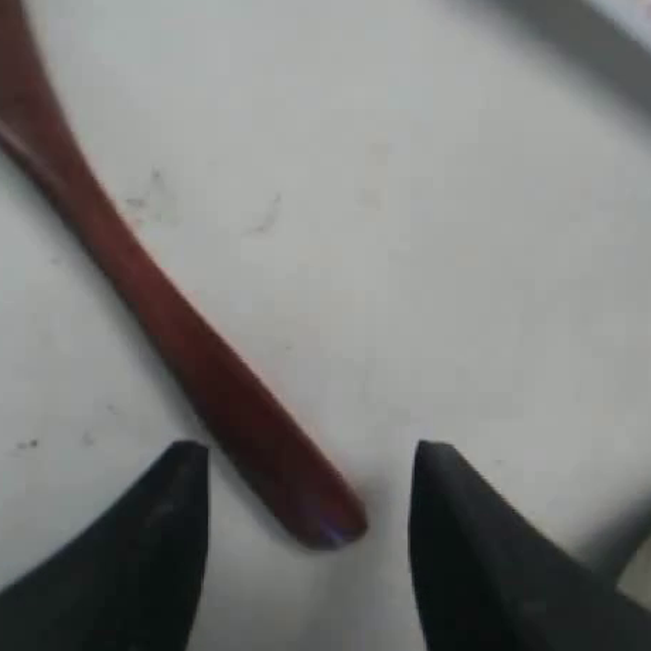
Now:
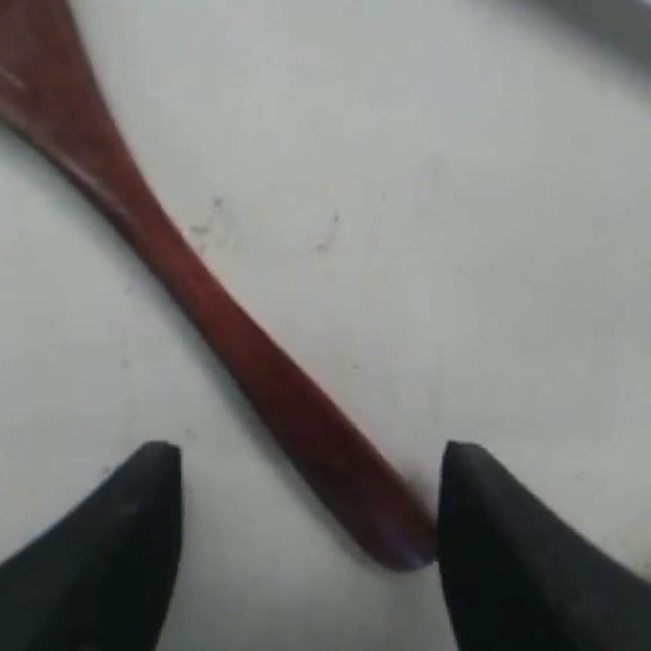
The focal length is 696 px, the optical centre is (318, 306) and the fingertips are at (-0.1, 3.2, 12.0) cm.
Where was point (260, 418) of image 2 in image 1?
[186, 397]
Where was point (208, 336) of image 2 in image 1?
[137, 312]
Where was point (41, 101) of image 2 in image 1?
out of view
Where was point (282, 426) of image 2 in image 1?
[208, 406]
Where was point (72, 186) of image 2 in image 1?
out of view
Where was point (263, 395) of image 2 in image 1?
[191, 374]
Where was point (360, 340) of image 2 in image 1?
[291, 322]
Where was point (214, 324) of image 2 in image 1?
[145, 302]
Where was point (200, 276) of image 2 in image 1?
[133, 252]
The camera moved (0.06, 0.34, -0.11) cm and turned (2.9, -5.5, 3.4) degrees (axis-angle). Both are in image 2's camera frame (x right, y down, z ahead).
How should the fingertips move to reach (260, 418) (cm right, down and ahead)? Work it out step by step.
In image 1: (186, 397)
Lens distortion: small
Without the rotation = (186, 397) rotated by (-2.9, 5.5, -3.4) degrees = (260, 437)
Shift in y = 437 − 418 = 19 px
Pixels from centre = 437 − 306 = 131 px
Depth = (focal length × move down − pixels from centre × move ahead) / shift = (696 × 0.34 − 131 × (-0.11)) / 19 = (236.64 − (-14.41)) / 19 = 251.05 / 19 = 13.2 cm
Right of the camera = (x − centre x) × depth / focal length = (260 − 318) × 13.2 / 696 = -1.1 cm
Down from the camera = (y − centre y) × depth / focal length = (418 − 306) × 13.2 / 696 = 2.1 cm
Offset = (right, down, depth) − fingertips = (-1.1, 2.1, 13.2) − (-0.1, 3.2, 12.0) = (-1.0, -1.1, 1.2) cm
Is that point where the fingertips would close? maybe
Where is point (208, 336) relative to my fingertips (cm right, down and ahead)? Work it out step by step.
In image 1: (137, 312)
Lens distortion: small
Without the rotation = (137, 312) rotated by (-2.9, 5.5, -3.4) degrees = (208, 355)
Shift in y = 355 − 336 = 19 px
Pixels from centre = 355 − 306 = 49 px
Depth = (focal length × move down − pixels from centre × move ahead) / shift = (696 × 0.34 − 49 × (-0.11)) / 19 = (236.64 − (-5.39)) / 19 = 242.03 / 19 = 12.7 cm
Right of the camera = (x − centre x) × depth / focal length = (208 − 318) × 12.7 / 696 = -2.0 cm
Down from the camera = (y − centre y) × depth / focal length = (336 − 306) × 12.7 / 696 = 0.5 cm
Offset = (right, down, depth) − fingertips = (-2.0, 0.5, 12.7) − (-0.1, 3.2, 12.0) = (-1.9, -2.7, 0.7) cm
Is that point where the fingertips would close? no
